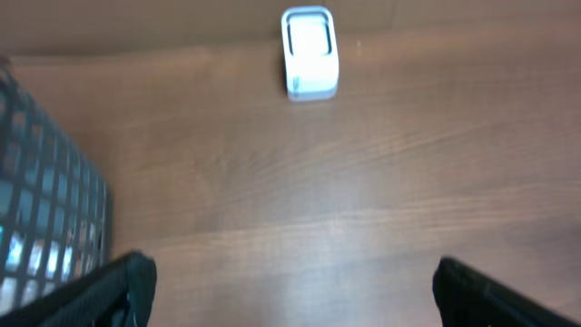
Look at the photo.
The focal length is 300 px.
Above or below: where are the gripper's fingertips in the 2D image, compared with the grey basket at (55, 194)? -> below
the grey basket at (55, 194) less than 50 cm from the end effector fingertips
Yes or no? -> yes
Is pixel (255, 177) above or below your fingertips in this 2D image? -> above
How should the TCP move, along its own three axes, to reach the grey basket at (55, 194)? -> 23.3 cm to the left, 8.2 cm down, 17.4 cm forward
